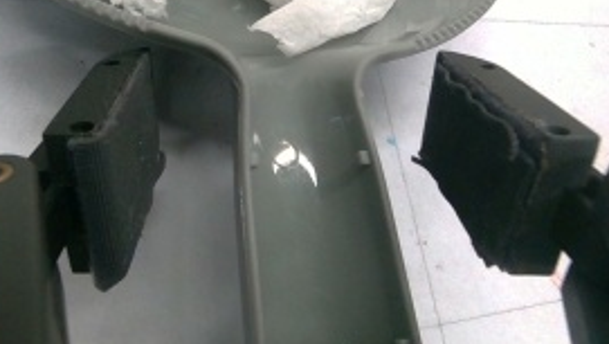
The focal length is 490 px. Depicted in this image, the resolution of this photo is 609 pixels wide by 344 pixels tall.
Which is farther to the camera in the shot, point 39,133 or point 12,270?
point 39,133

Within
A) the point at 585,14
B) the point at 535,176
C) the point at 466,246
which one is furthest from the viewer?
the point at 585,14

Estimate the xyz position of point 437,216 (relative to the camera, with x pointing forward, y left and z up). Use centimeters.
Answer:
(14.0, -3.6, -1.2)

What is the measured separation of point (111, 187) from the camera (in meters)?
0.070

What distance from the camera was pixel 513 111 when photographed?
0.080 meters

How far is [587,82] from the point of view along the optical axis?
18.0 centimetres

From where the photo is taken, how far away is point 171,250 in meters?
0.112

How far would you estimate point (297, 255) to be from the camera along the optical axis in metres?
0.085

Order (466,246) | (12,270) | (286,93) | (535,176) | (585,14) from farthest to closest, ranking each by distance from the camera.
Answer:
(585,14) → (466,246) → (286,93) → (535,176) → (12,270)

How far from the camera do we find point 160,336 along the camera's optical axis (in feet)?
0.348

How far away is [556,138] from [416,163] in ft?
0.231

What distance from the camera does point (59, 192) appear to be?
7.0cm

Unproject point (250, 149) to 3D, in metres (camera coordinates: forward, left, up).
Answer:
(0.090, 0.010, 0.004)

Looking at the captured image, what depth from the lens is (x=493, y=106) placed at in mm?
84

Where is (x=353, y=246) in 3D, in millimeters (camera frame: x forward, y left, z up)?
(86, -8, -13)

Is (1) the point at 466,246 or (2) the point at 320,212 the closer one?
(2) the point at 320,212

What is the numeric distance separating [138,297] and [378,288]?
55 millimetres

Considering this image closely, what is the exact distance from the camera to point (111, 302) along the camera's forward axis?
10.4cm

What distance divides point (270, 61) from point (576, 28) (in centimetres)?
13.8

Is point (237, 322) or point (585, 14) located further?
point (585, 14)

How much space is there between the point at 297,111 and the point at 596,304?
0.187 ft

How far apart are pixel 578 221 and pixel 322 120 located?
46 millimetres

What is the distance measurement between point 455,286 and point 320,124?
67 mm
